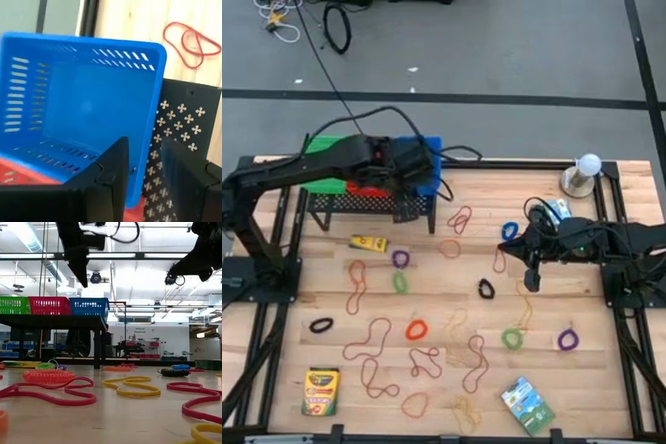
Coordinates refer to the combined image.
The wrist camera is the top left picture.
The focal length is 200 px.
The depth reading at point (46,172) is 6.6 in.
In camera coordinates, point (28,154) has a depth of 7.7 in.
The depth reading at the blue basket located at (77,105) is 8.7 in.
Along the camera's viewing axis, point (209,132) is 6.5 in out.
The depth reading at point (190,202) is 2.6 in.
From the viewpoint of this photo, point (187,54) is 11.7 in away.
